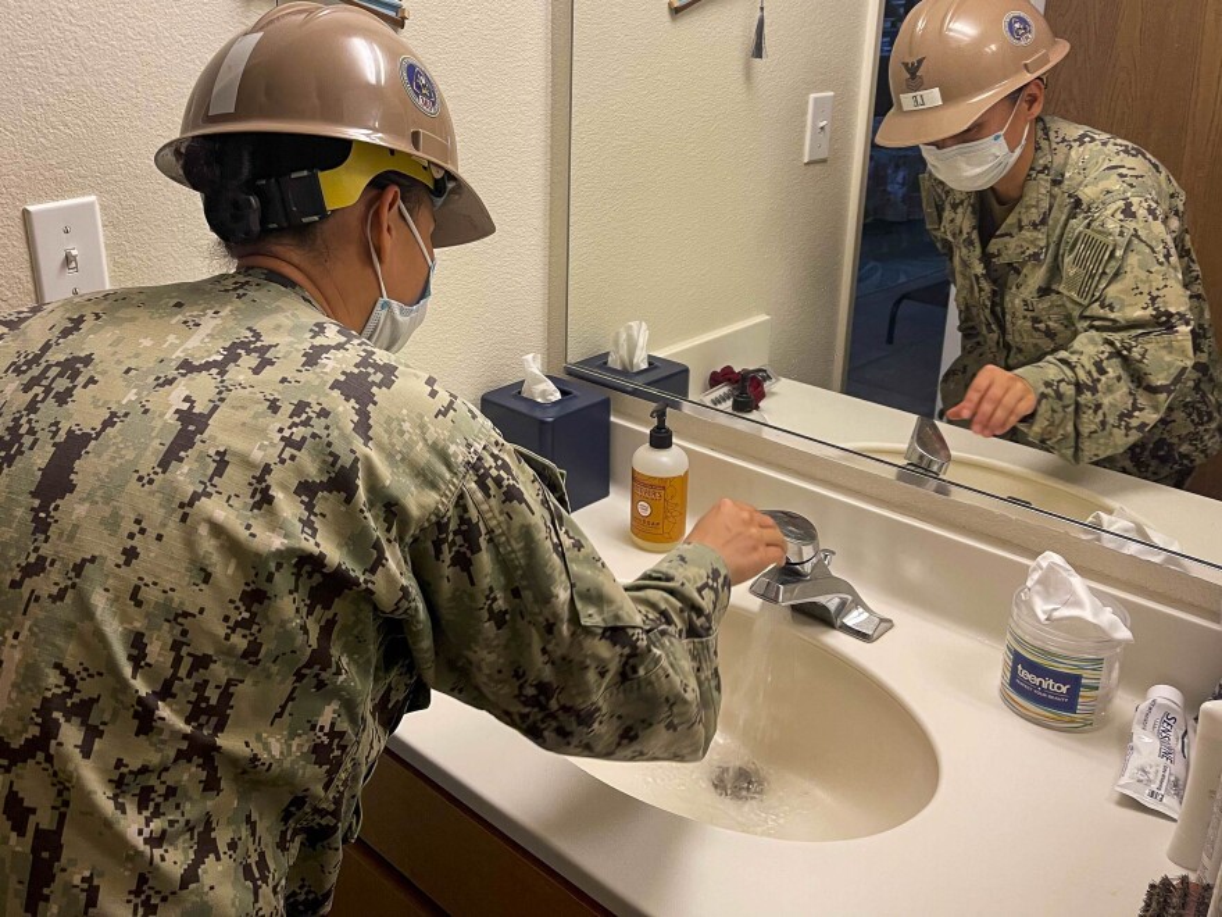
What distance separates the wipes canister near (x=1061, y=650) from the camera? (Unit: meters) Round it.
About 1.5 m.
I'd like to know which is nearer the camera: the soap dispenser bottle or the toothpaste tube.
The toothpaste tube.
I want the one farther from the camera, the spot at pixel (x=549, y=253) or the blue face mask near (x=392, y=310).
The spot at pixel (x=549, y=253).
Give an estimate of the distance between the blue face mask near (x=392, y=310) and the wipes canister near (x=1061, y=650). (Unit: meters) Round it.
About 0.7 m.
What's the distance from my viewpoint to the blue tissue box near (x=560, y=432)? (Unit: meters) Round it.
About 1.9 m.
Give me the depth of the spot at pixel (x=324, y=489). (Unit: meters) Round it.
About 1.1 m.
